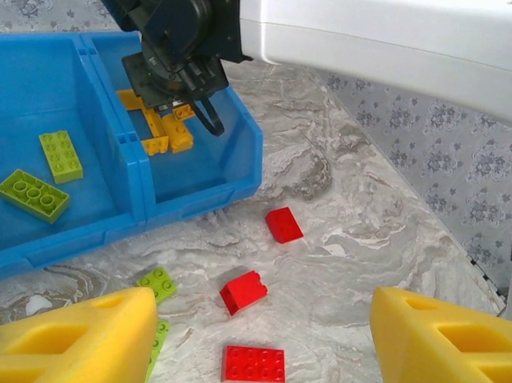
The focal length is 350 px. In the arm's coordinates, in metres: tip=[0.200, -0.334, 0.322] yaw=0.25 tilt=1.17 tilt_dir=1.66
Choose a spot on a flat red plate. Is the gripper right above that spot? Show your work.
Flat red plate: at (252, 364)
Going straight down, the gripper lands: below the image
Error right in the image ~ 0.095 m
Error up in the image ~ 0.043 m
Image right, in the arm's axes = (cos(yaw), sin(yaw)) = (cos(0.25), sin(0.25)) = (0.969, 0.247)
Image up, in the arm's axes = (-sin(yaw), cos(yaw)) = (-0.247, 0.969)
Move = error right * image right + error up * image up = 0.095 * (0.969, 0.247) + 0.043 * (-0.247, 0.969) = (0.081, 0.065) m
Target = tip + move = (0.200, -0.334) + (0.081, 0.065) = (0.281, -0.269) m
Distance to move = sqrt(0.081**2 + 0.065**2) = 0.104 m
Lined up (within 0.02 m)? 0.104 >= 0.02, so no
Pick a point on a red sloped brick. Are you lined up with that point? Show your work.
Red sloped brick: at (244, 292)
Going straight down, the gripper lands: below the image
Error right in the image ~ 0.078 m
Error up in the image ~ 0.111 m
Image right, in the arm's axes = (cos(yaw), sin(yaw)) = (cos(0.25), sin(0.25)) = (0.969, 0.247)
Image up, in the arm's axes = (-sin(yaw), cos(yaw)) = (-0.247, 0.969)
Move = error right * image right + error up * image up = 0.078 * (0.969, 0.247) + 0.111 * (-0.247, 0.969) = (0.048, 0.127) m
Target = tip + move = (0.200, -0.334) + (0.048, 0.127) = (0.248, -0.207) m
Distance to move = sqrt(0.048**2 + 0.127**2) = 0.136 m
Lined up (within 0.02 m)? 0.136 >= 0.02, so no
